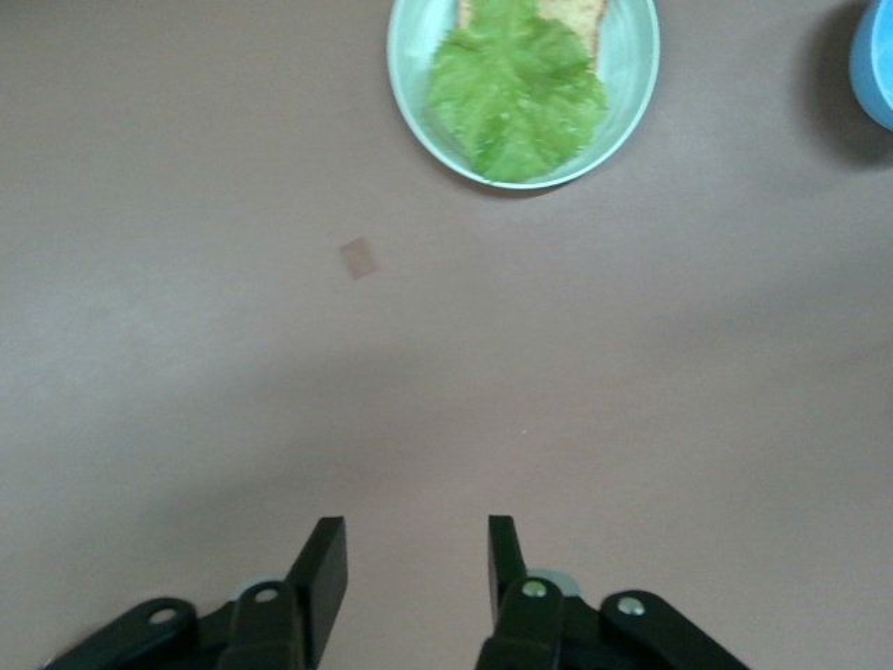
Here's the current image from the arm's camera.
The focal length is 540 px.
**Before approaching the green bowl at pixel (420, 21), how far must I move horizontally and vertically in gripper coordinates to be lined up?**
1.3 cm left; 28.0 cm up.

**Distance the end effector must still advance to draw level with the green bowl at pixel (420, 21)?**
26.4 cm.

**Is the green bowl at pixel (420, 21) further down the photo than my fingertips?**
No.

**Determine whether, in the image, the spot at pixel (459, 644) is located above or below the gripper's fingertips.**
Below.

